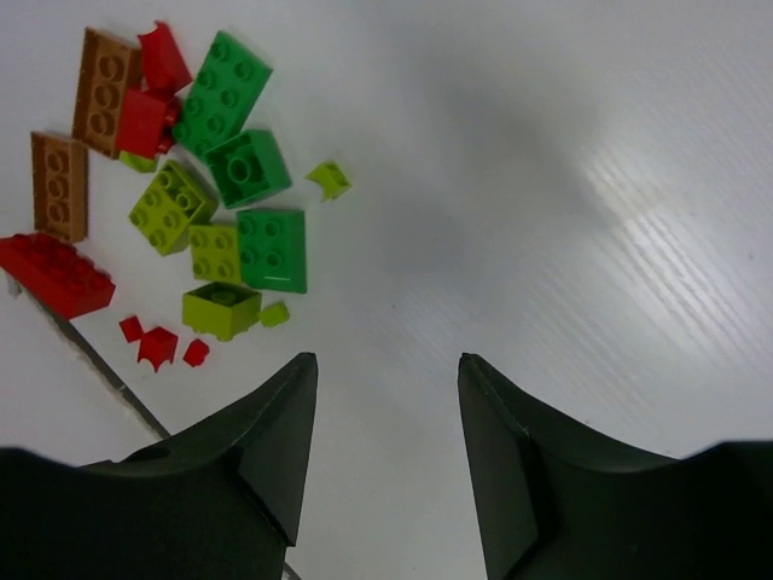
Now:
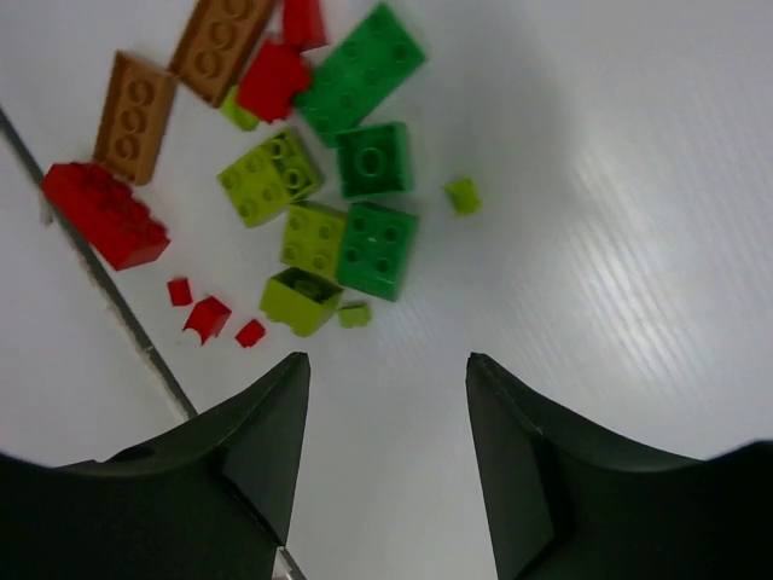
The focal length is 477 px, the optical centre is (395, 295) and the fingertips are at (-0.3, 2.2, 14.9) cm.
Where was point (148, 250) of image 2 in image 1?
[94, 296]
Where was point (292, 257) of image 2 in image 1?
[201, 272]
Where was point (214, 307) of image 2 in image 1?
[160, 335]
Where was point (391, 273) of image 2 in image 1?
[283, 265]
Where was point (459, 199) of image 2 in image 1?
[322, 184]
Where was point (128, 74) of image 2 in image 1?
[47, 149]
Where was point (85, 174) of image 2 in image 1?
[29, 243]
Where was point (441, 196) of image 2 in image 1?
[312, 186]
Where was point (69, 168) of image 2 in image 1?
[15, 240]
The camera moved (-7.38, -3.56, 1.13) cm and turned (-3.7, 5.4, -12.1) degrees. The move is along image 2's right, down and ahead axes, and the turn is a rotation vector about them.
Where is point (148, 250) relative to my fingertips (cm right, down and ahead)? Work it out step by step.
Match in image 1: (94, 296)
Lens distortion: small
Without the rotation = (94, 296) rotated by (3.7, -5.4, 12.1) degrees = (36, 191)
Parallax in x = 36 - 148 = -112 px
Pixels from centre = 36 - 395 = -359 px
Depth = (focal length * move right - pixels from centre * move ahead) / parallax = (477 * (-7.38) - (-359) * 1.13) / (-112) = (-3520.26 - (-405.67)) / (-112) = -3114.59 / (-112) = 27.8 cm
Right of the camera = (x - centre x) * depth / focal length = (148 - 395) * 27.8 / 477 = -14.4 cm
Down from the camera = (y - centre y) * depth / focal length = (250 - 295) * 27.8 / 477 = -2.6 cm
Offset = (right, down, depth) - fingertips = (-14.4, -2.6, 27.8) - (-0.3, 2.2, 14.9) = (-14.1, -4.8, 12.9) cm
If I closed now, would that point be between the fingertips? no
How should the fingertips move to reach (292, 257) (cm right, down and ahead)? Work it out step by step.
Match in image 1: (201, 272)
Lens distortion: small
Without the rotation = (201, 272) rotated by (3.7, -5.4, 12.1) degrees = (158, 192)
Parallax in x = 158 - 292 = -134 px
Pixels from centre = 158 - 395 = -237 px
Depth = (focal length * move right - pixels from centre * move ahead) / parallax = (477 * (-7.38) - (-237) * 1.13) / (-134) = (-3520.26 - (-267.81)) / (-134) = -3252.45 / (-134) = 24.3 cm
Right of the camera = (x - centre x) * depth / focal length = (292 - 395) * 24.3 / 477 = -5.2 cm
Down from the camera = (y - centre y) * depth / focal length = (257 - 295) * 24.3 / 477 = -1.9 cm
Offset = (right, down, depth) - fingertips = (-5.2, -1.9, 24.3) - (-0.3, 2.2, 14.9) = (-4.9, -4.1, 9.4) cm
If I closed now, would that point be between the fingertips? no
